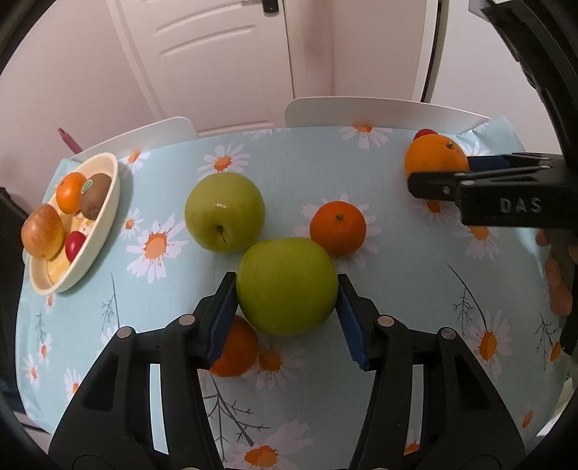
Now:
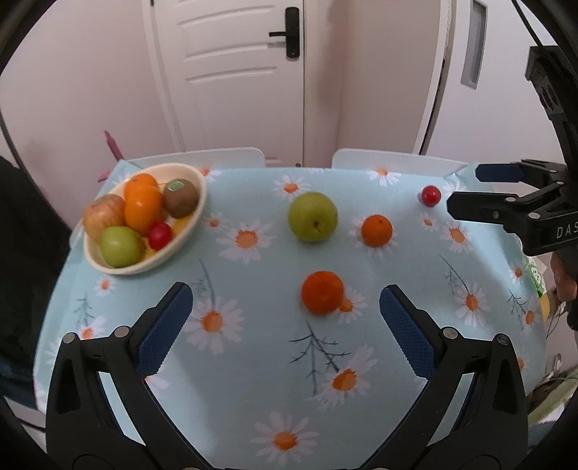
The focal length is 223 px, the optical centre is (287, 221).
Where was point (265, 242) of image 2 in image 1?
[175, 249]
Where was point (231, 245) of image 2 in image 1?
[139, 254]
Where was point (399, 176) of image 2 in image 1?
[389, 134]
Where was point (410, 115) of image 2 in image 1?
[404, 53]
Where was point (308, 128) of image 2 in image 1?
[298, 86]
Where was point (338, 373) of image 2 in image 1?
[252, 447]
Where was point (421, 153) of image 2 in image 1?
[424, 102]
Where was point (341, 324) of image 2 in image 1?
[261, 388]
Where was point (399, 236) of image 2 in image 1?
[381, 235]
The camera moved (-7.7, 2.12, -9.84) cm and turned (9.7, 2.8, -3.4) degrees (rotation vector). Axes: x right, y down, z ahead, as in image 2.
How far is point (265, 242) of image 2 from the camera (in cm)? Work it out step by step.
Same point in image 1: (175, 249)
Lens distortion: too large to triangulate
Estimated depth ≈ 25.3 cm
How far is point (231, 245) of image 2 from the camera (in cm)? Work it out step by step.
Same point in image 1: (139, 254)
Lens distortion: too large to triangulate
Estimated depth ≈ 25.0 cm
